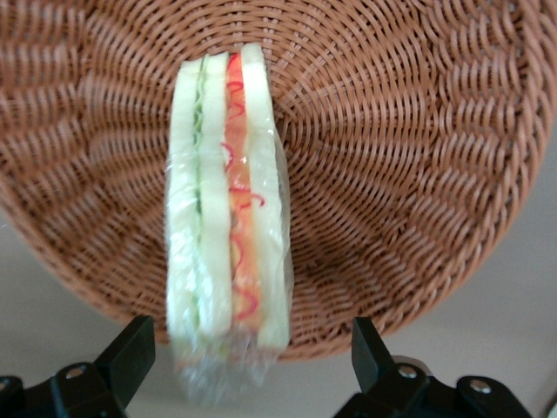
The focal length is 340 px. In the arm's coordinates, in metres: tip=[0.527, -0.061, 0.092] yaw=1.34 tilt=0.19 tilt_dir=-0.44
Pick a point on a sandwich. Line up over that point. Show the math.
Sandwich: pixel (228, 218)
Where the gripper would land: (255, 321)
Error right in the picture ≈ -0.008 m
Error up in the picture ≈ 0.057 m
Picture right, in the arm's axes = (cos(yaw), sin(yaw)) = (cos(1.34), sin(1.34)) = (0.229, 0.973)
Picture up, in the arm's axes = (-sin(yaw), cos(yaw)) = (-0.973, 0.229)
Move = error right · picture right + error up · picture up = -0.008 · (0.229, 0.973) + 0.057 · (-0.973, 0.229) = (-0.057, 0.005) m
Target = tip + move = (0.527, -0.061) + (-0.057, 0.005) = (0.470, -0.056) m
Distance to move = √((-0.057)² + 0.005²) = 0.057 m
Lined up before the move (within 0.02 m)? 0.057 ≥ 0.02, so no
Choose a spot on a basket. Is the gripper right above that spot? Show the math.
Basket: pixel (392, 174)
Where the gripper would land: (255, 321)
Error right in the picture ≈ 0.082 m
Error up in the picture ≈ 0.054 m
Picture right, in the arm's axes = (cos(yaw), sin(yaw)) = (cos(1.34), sin(1.34)) = (0.229, 0.973)
Picture up, in the arm's axes = (-sin(yaw), cos(yaw)) = (-0.973, 0.229)
Move = error right · picture right + error up · picture up = 0.082 · (0.229, 0.973) + 0.054 · (-0.973, 0.229) = (-0.034, 0.092) m
Target = tip + move = (0.527, -0.061) + (-0.034, 0.092) = (0.493, 0.031) m
Distance to move = √((-0.034)² + 0.092²) = 0.098 m
Lined up (within 0.02 m)? 0.098 ≥ 0.02, so no
